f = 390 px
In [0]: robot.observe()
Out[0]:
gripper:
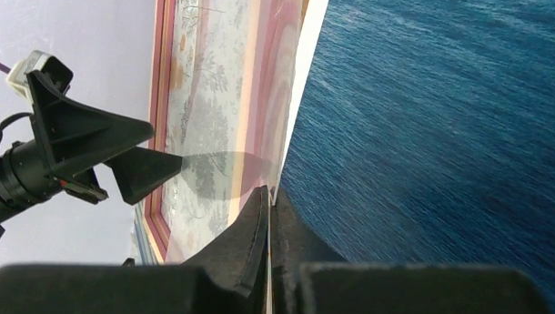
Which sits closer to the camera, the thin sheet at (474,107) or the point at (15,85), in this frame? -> The thin sheet at (474,107)
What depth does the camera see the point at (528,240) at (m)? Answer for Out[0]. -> 0.102 m
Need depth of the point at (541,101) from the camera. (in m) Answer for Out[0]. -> 0.099 m
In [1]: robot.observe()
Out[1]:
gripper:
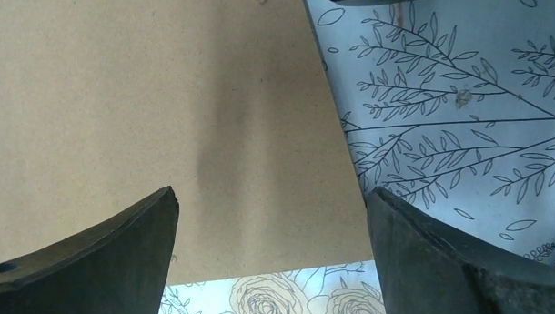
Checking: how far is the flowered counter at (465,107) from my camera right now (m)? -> 0.134 m
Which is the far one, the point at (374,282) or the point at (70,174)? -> The point at (70,174)
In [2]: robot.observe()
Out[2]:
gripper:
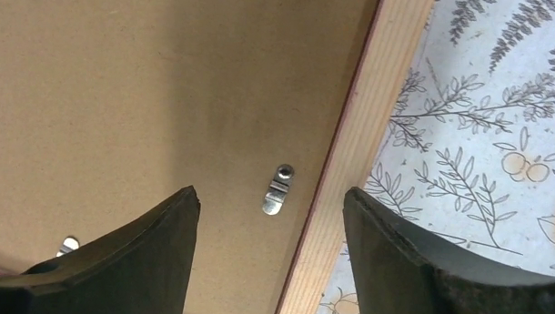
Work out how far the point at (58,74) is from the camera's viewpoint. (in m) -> 0.165 m
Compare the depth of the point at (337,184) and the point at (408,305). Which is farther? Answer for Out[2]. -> The point at (337,184)
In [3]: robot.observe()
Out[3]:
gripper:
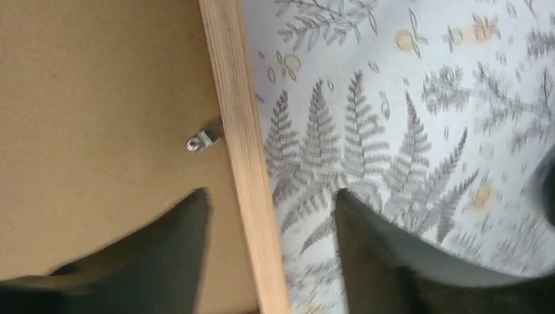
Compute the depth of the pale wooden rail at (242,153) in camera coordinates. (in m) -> 0.180 m
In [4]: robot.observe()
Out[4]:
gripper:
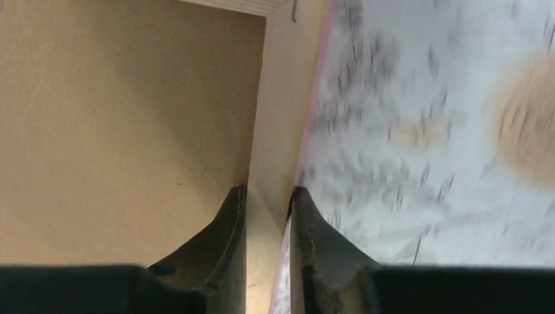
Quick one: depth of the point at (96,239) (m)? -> 0.198 m
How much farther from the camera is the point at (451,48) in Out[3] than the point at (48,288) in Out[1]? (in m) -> 0.127 m
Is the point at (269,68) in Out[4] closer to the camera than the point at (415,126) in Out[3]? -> Yes
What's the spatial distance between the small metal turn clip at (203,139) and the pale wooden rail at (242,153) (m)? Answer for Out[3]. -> 0.019 m
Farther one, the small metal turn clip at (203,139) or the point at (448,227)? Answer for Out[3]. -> The point at (448,227)
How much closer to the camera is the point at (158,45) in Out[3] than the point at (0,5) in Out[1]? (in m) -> 0.033 m
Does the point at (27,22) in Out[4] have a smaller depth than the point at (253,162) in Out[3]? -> Yes
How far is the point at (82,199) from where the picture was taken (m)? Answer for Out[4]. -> 0.185 m
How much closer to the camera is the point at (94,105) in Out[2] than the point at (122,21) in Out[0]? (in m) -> 0.422 m
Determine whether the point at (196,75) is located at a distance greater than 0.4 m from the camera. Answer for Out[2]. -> No
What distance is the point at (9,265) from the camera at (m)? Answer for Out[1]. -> 0.077 m
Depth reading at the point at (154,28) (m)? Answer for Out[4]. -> 0.133 m
